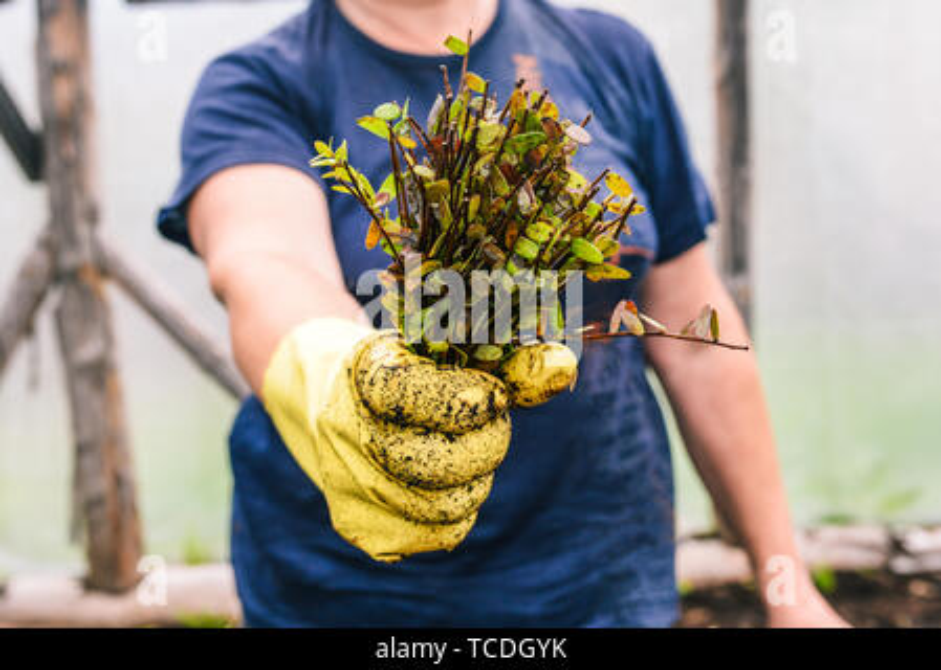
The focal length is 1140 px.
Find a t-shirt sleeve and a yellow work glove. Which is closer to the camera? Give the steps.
T-shirt sleeve: at (671, 166), depth ≈ 82.6 cm
Yellow work glove: at (395, 432), depth ≈ 56.9 cm
Comparison: 56.9 < 82.6
Closer to the camera: yellow work glove
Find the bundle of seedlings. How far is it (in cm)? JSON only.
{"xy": [491, 218], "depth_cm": 56.6}
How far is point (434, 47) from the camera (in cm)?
78.1
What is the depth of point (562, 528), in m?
0.802
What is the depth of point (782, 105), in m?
1.136
